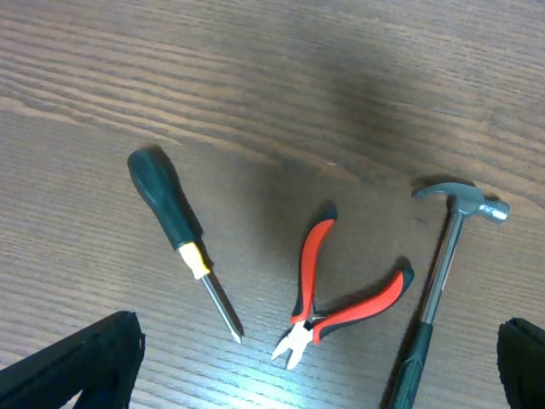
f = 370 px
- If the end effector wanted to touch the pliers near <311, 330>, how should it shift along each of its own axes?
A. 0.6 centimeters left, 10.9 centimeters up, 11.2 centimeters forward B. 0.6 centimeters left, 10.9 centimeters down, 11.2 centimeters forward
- B. 0.6 centimeters left, 10.9 centimeters down, 11.2 centimeters forward
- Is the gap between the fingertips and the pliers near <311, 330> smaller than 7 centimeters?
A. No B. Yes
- A. No
